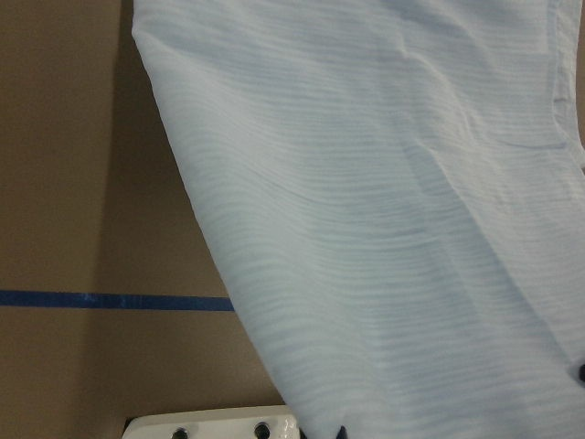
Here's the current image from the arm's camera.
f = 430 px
I'm trying to tell which is farther from the camera, the surface at (177, 234) or the surface at (258, 322). Answer in JSON.
Answer: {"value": "surface at (177, 234)"}
I'm trying to tell which is farther from the camera, the surface at (101, 43) or the surface at (351, 111). Answer in JSON.
Answer: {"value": "surface at (351, 111)"}
Work out how far the surface at (177, 234) is from the surface at (231, 89). (Unit: inches) Answer in JSON.
Answer: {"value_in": 3.9}
Checking: how far is the surface at (220, 356) from my camera right now? (Unit: inches) Answer in JSON.
Answer: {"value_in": 11.2}
What depth would a depth sensor at the camera report for the surface at (231, 89)? (Unit: inches) Answer in JSON.
Answer: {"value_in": 10.4}
